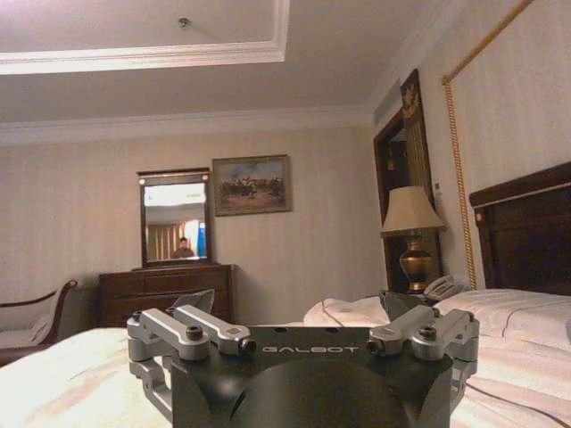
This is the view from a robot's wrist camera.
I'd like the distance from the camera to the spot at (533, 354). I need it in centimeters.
I'd estimate 52.4 centimeters.
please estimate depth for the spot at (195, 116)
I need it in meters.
3.604 meters from the camera.
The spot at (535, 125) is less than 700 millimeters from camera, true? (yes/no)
No.
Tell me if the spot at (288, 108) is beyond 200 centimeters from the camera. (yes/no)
Yes.
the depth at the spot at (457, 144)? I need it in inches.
Its depth is about 83.3 inches.
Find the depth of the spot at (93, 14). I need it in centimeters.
Maybe 225.2 centimeters.
